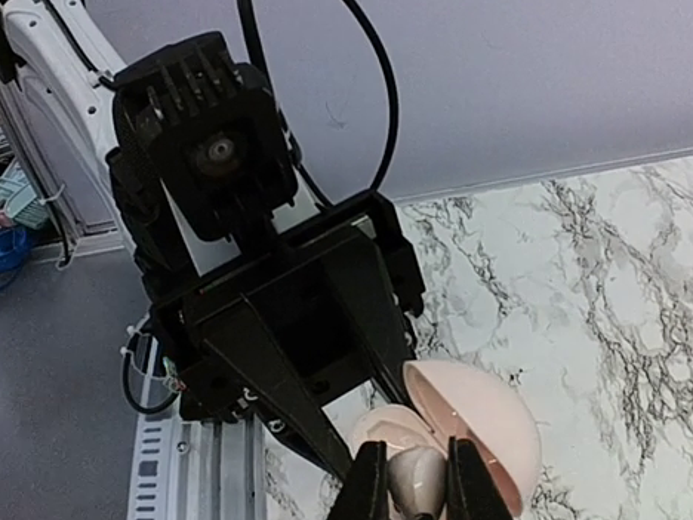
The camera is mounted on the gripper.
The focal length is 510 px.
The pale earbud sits 6 mm from the gripper's fingertips.
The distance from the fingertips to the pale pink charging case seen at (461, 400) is 21 mm.
